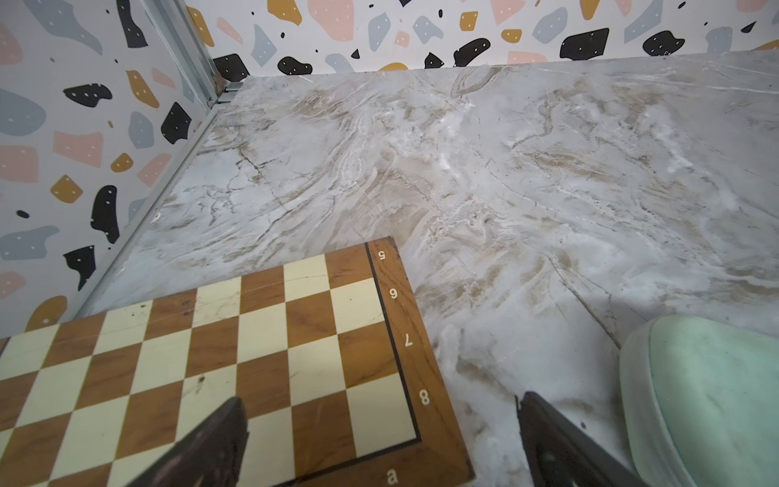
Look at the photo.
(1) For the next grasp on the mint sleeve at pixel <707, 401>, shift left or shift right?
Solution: The answer is right.
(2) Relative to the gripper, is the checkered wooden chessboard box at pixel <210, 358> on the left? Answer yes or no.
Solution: yes
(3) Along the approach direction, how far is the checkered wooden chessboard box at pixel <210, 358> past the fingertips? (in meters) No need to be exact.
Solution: Roughly 0.04 meters.
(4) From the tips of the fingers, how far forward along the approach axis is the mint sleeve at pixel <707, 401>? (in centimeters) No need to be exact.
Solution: Estimated 1 centimeter.
